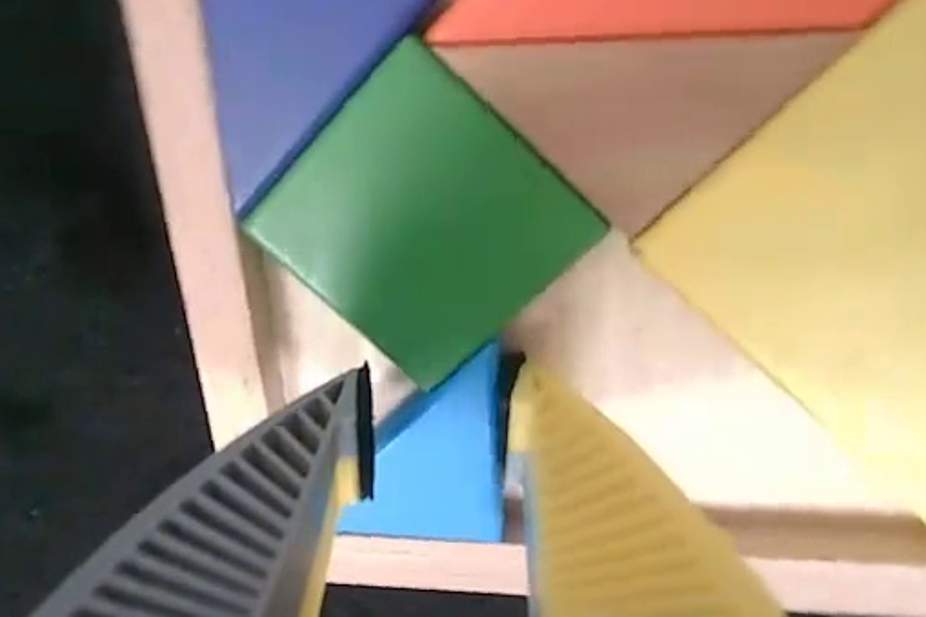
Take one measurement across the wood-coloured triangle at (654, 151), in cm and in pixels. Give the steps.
Real size ≈ 2.3 cm
Opposite edges: (649, 41), (657, 215)
Apparent size = √((657 − 649)² + (215 − 41)²) = 174 px
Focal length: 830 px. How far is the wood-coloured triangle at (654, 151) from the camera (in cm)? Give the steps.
Distance = focal length × real size / apparent size = 830 × 2.3 / 174 = 11.0 cm
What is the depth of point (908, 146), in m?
0.100
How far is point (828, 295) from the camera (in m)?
0.109
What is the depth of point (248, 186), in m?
0.117
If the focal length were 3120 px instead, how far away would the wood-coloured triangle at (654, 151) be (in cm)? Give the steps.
Distance = focal length × real size / apparent size = 3120 × 2.3 / 174 = 41.2 cm
